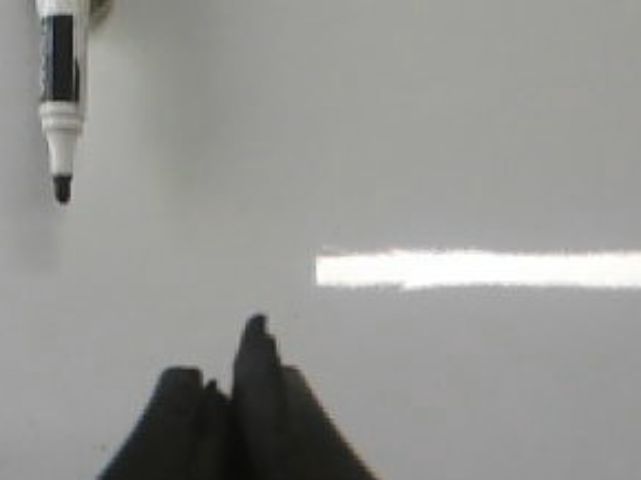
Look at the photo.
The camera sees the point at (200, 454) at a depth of 10.2 cm.
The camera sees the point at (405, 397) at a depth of 35.4 cm.
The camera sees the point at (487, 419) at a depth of 35.5 cm.
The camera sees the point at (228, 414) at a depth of 11.9 cm.
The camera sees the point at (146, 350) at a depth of 35.2 cm.
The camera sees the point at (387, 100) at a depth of 36.5 cm.
